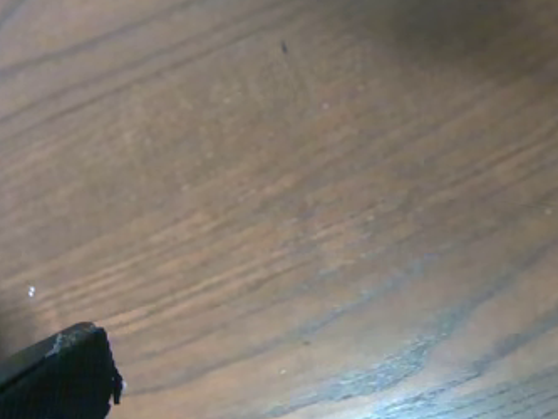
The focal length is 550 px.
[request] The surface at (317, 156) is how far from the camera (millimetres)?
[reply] 255 mm
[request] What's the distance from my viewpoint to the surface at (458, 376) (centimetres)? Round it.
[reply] 23 cm
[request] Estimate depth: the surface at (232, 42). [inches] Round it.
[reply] 11 in
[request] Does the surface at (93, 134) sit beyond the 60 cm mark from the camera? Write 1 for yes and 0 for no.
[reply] 0
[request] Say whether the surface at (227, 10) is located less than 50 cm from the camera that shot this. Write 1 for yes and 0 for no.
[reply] 1
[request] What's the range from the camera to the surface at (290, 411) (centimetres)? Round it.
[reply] 26 cm
